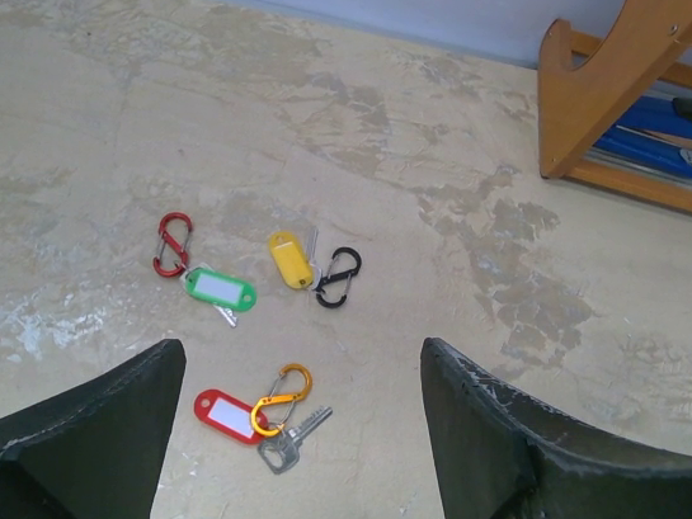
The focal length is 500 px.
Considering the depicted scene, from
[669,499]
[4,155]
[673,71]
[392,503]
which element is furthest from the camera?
[673,71]

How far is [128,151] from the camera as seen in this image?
1.235ft

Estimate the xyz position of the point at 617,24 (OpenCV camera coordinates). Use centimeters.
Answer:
(20.8, -18.0, 38.4)

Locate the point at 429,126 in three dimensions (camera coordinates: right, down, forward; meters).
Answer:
(0.076, -0.121, 0.452)

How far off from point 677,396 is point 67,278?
0.450 m

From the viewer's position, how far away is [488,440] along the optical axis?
3.51 inches

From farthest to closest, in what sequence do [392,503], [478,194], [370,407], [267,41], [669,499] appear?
[267,41], [478,194], [370,407], [392,503], [669,499]

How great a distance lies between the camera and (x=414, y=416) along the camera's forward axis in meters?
0.329

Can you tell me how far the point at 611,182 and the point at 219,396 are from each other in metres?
0.369

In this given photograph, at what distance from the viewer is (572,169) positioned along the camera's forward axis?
1.412 feet

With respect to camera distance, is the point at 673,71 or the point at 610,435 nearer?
the point at 610,435

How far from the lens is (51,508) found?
0.073 m

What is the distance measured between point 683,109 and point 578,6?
14.9 centimetres

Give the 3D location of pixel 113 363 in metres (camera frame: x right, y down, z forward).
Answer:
(-0.147, 0.066, 0.304)

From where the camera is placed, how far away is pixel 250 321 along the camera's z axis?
1.100ft

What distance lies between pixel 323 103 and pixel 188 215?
6.37 inches

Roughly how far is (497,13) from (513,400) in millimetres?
517

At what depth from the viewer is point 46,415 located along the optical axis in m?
0.084

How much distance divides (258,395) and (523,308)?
211 millimetres

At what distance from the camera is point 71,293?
1.045 feet

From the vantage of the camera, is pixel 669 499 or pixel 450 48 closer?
pixel 669 499

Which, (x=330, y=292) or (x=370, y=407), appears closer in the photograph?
(x=370, y=407)

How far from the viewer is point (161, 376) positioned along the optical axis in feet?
0.408
